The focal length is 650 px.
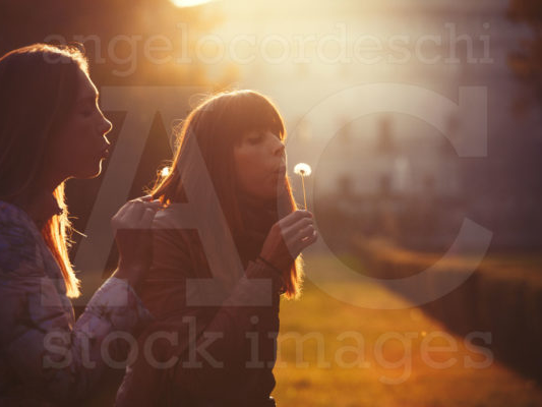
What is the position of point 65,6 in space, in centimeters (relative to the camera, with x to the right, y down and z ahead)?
(-456, -437, 1431)

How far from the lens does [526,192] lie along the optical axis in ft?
205

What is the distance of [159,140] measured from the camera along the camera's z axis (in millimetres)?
12621

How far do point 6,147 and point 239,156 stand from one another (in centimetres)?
96

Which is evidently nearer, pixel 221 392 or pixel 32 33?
pixel 221 392

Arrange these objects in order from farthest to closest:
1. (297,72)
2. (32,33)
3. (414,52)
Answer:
(414,52) > (297,72) > (32,33)

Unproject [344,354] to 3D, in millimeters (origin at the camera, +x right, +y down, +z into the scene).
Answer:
(1508, 3112, 13305)

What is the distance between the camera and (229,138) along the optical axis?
2694mm

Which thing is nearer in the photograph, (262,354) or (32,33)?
(262,354)

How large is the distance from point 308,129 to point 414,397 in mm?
53174

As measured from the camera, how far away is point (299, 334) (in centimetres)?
1536

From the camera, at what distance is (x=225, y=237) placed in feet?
8.68

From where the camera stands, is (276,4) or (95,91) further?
(276,4)

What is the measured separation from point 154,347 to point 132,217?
54 cm

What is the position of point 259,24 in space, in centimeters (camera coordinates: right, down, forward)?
(-92, -1470, 5315)

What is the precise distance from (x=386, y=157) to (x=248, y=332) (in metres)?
66.6

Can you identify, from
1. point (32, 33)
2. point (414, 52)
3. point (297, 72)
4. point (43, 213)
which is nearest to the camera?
point (43, 213)

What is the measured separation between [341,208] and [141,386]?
59292 millimetres

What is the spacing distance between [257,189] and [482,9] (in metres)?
83.2

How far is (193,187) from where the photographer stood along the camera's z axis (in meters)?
2.66

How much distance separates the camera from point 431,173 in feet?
219

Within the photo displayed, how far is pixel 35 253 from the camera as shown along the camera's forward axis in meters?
1.91

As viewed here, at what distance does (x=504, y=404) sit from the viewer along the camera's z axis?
9.01m
